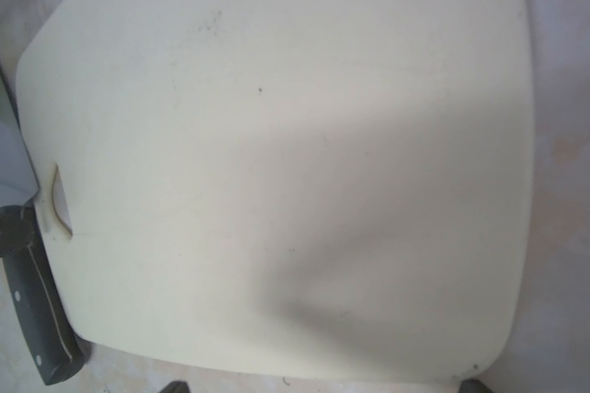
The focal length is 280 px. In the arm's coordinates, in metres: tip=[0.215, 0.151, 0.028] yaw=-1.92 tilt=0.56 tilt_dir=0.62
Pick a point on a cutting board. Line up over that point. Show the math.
Cutting board: pixel (276, 116)
Spot straight below the gripper: (344, 350)
Error right in the picture ≈ -0.028 m
Error up in the picture ≈ 0.082 m
Picture right, in the arm's axes = (cos(yaw), sin(yaw)) = (cos(-1.92), sin(-1.92)) = (-0.342, -0.940)
Picture up, in the arm's axes = (-sin(yaw), cos(yaw)) = (0.940, -0.342)
Move = error right × picture right + error up × picture up = -0.028 × (-0.342, -0.940) + 0.082 × (0.940, -0.342) = (0.087, -0.002) m
Goal = tip + move = (0.215, 0.151) + (0.087, -0.002) = (0.302, 0.149) m
Distance to move = √(0.087² + (-0.002)²) = 0.087 m
Already lined up (within 0.02 m)? 0.087 ≥ 0.02, so no
